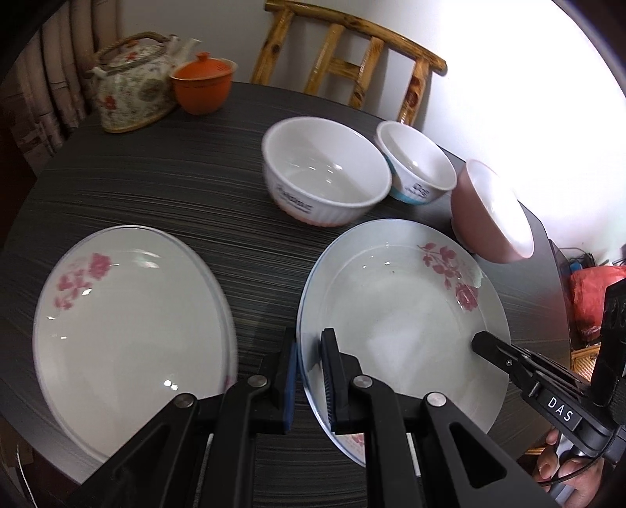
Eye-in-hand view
### whether the spot at pixel (463,138) is farther from the viewer than the spot at pixel (305,126)
Answer yes or no.
yes

### What's the depth of the spot at pixel (491,211) in this frame?
Somewhere near 27.9 cm.

### What is the true 3D distance from the spot at pixel (355,193) to the spot at pixel (491,211)?
Best guess: 23.7 cm.

### Report the depth value at the spot at pixel (157,106).
I'd estimate 21.8 cm.

